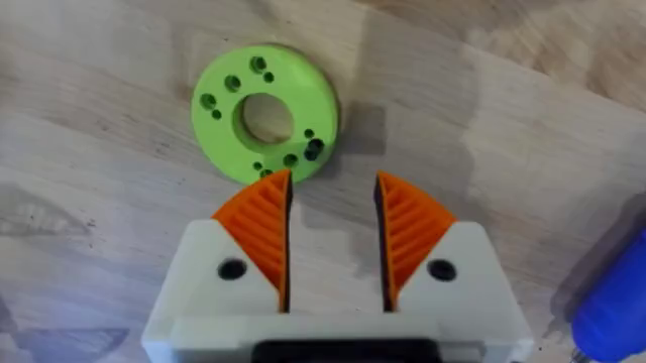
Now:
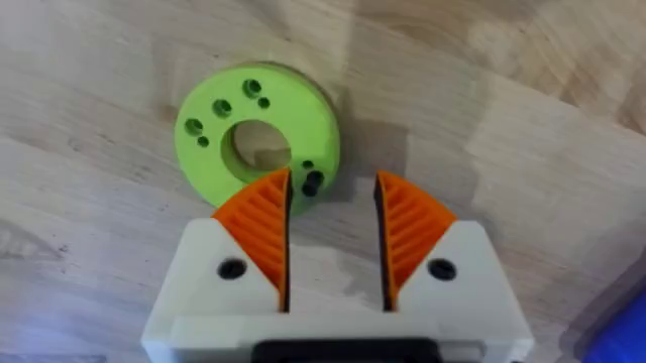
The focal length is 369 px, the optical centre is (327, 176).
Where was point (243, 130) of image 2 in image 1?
[251, 102]
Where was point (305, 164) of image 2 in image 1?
[306, 133]
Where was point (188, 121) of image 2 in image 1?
[203, 96]
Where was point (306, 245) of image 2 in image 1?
[308, 213]
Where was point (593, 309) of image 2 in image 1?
[579, 269]
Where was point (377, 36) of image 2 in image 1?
[366, 17]
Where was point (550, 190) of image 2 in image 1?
[530, 154]
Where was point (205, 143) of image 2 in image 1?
[218, 116]
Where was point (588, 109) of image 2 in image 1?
[559, 77]
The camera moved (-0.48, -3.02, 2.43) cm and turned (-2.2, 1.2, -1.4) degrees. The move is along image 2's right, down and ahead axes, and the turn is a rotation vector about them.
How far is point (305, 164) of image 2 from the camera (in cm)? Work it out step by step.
Match in image 1: (306, 133)
Lens distortion: small
With the camera's turn undone = (306, 133) rotated by (2.2, -1.2, 1.4) degrees = (299, 118)
Shift in y = 118 - 164 = -46 px
Pixels from centre = 118 - 176 = -58 px
Depth = (focal length * move down - pixels from centre * move ahead) / shift = (369 * (-3.02) - (-58) * 2.43) / (-46) = (-1114.38 - (-140.94)) / (-46) = -973.44 / (-46) = 21.2 cm
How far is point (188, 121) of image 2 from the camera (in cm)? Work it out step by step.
Match in image 1: (203, 96)
Lens distortion: small
With the camera's turn undone = (203, 96) rotated by (2.2, -1.2, 1.4) degrees = (195, 77)
Shift in y = 77 - 121 = -44 px
Pixels from centre = 77 - 176 = -99 px
Depth = (focal length * move down - pixels from centre * move ahead) / shift = (369 * (-3.02) - (-99) * 2.43) / (-44) = (-1114.38 - (-240.57)) / (-44) = -873.81 / (-44) = 19.9 cm
